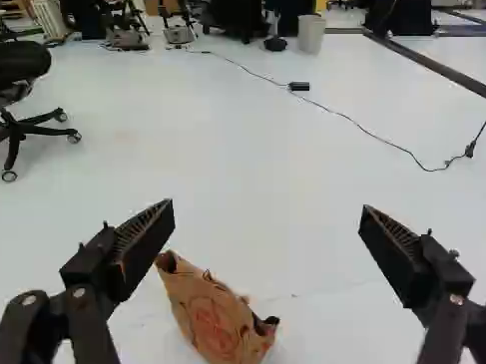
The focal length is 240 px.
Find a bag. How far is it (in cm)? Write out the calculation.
Position in the image: (216, 319)
Endpoints: (167, 291), (263, 357)
Size in the image = sqrt((263 - 167)^2 + (357 - 291)^2) = 116 px
Real size ≈ 32.8 cm
Distance = focal length * real size / size in the image = 240 * 32.8 / 116 = 67.9 cm
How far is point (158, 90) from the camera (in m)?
2.143
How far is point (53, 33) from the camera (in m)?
3.256
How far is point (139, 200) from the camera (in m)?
1.199
